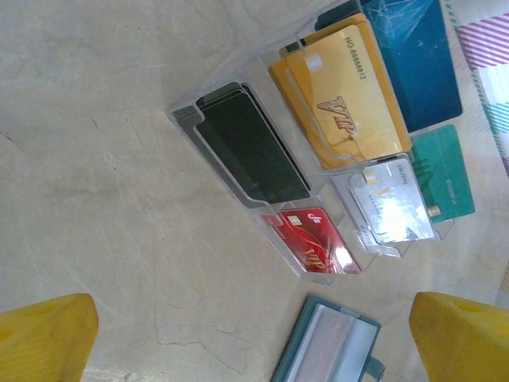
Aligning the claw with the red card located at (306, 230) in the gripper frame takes 0.044 meters right and 0.062 meters down.
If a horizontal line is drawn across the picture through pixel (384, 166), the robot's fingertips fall below it.
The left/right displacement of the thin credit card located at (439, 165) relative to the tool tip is 0.132 meters right.
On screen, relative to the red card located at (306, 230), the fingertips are lower.
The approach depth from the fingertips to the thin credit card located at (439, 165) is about 0.134 meters.
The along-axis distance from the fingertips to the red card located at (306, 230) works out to 0.139 meters.
